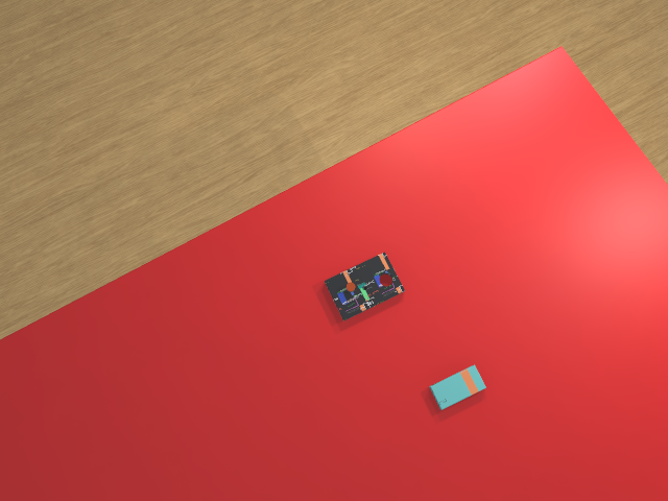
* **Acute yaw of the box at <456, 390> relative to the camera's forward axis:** 67 degrees
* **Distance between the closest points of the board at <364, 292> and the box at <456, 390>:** 0.126 metres
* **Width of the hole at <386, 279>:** 0.019 metres
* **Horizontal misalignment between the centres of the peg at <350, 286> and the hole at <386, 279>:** 0.050 metres
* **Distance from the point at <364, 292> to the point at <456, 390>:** 0.174 metres
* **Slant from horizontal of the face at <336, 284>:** 0 degrees
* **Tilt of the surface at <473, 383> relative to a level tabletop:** 0 degrees
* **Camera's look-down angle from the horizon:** 76 degrees
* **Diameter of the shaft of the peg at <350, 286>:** 0.012 metres
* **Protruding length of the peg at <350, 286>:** 0.008 metres
